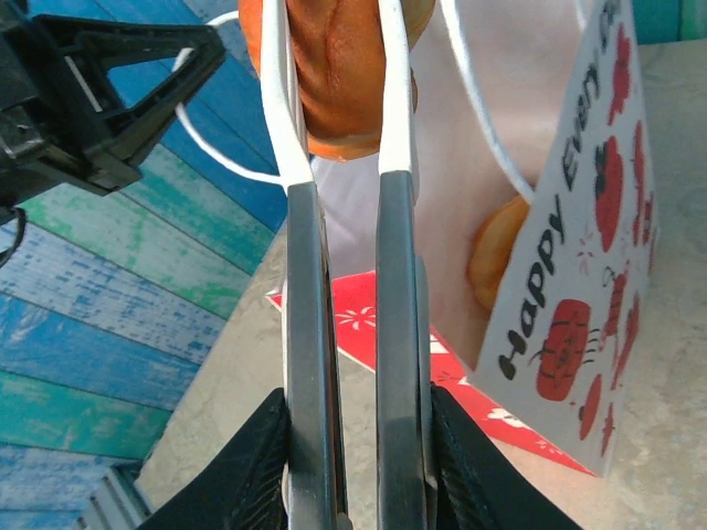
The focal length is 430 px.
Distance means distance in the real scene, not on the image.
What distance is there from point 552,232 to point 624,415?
24.0 cm

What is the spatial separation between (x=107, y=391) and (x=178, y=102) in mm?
510

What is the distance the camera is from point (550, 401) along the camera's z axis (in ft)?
0.59

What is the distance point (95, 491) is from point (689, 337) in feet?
2.40

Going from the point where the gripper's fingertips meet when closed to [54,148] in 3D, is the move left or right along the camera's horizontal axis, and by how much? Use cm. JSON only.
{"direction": "left", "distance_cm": 12.7}

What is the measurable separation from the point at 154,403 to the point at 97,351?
127 millimetres

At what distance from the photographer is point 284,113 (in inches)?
4.10

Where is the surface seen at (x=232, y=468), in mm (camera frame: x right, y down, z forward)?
(-18, 30, 63)

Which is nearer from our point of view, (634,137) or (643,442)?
(634,137)

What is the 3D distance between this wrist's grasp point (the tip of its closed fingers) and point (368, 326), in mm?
99

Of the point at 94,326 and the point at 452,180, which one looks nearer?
the point at 452,180

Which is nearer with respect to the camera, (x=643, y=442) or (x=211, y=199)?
(x=643, y=442)

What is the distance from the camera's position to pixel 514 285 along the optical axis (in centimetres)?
13.8

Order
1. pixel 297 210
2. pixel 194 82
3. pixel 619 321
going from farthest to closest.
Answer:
pixel 619 321, pixel 194 82, pixel 297 210

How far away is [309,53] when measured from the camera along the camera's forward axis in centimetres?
12.5

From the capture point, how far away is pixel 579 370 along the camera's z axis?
207 mm

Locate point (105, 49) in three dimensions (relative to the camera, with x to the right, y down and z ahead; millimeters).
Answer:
(-124, -107, 214)

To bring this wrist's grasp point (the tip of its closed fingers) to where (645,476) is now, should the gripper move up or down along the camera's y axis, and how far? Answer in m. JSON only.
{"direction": "down", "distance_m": 0.115}

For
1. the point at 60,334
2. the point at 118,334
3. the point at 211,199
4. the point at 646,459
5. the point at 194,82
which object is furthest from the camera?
the point at 211,199

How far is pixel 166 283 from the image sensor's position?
60.8 centimetres

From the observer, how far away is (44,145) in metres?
0.17

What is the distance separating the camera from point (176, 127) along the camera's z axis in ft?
1.86

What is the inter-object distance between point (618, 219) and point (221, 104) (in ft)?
1.77

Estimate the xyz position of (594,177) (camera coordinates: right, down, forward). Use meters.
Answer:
(0.106, -0.037, 0.188)

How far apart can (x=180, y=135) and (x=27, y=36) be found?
41.2 centimetres

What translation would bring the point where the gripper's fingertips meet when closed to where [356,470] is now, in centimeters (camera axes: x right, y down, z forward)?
(0.1, 16.6, 31.5)

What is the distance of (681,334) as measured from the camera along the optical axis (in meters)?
0.32
